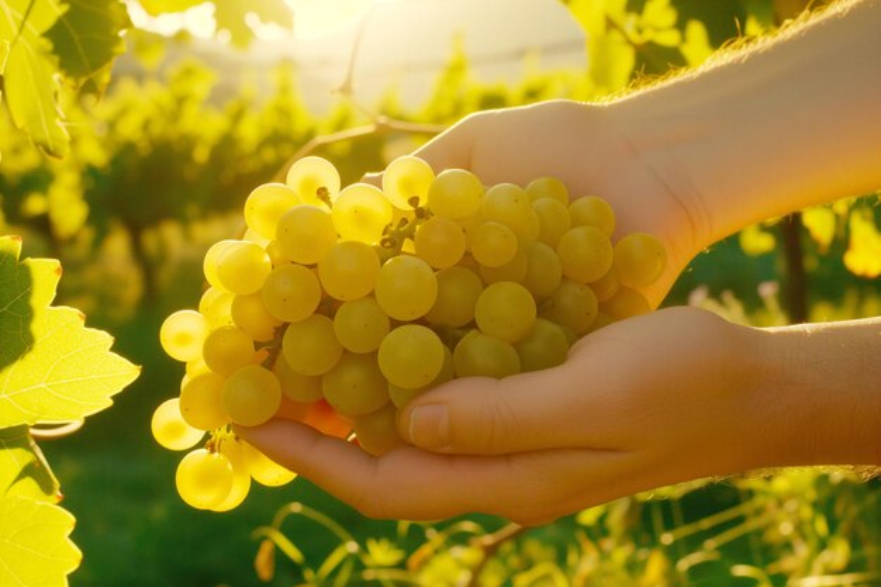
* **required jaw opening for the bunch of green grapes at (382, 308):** 99 millimeters
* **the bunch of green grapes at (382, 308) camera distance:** 484 millimeters
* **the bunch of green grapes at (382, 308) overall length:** 180 millimeters
